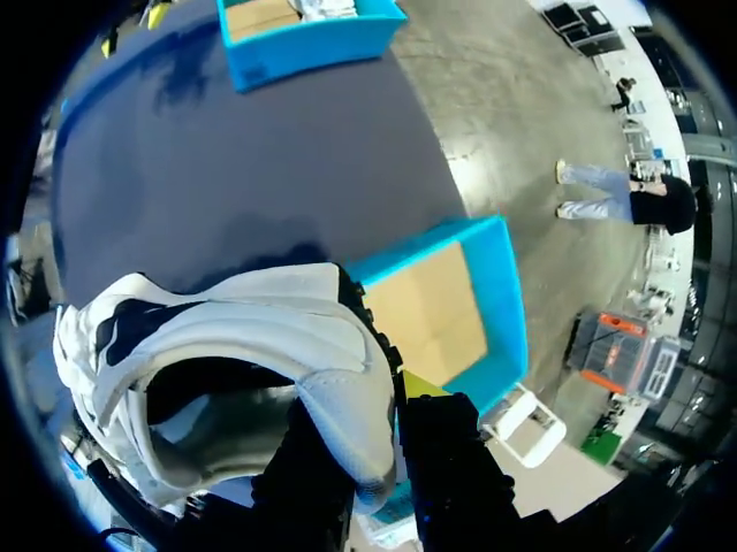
Behind the point at (367, 190), at a greater camera distance, sits the point at (527, 340), by 152.2 centimeters.
Looking through the camera, the heel collar at (327, 346) is about 7.5 centimeters away.
The camera sees the point at (540, 247) at a depth of 176.1 centimeters.
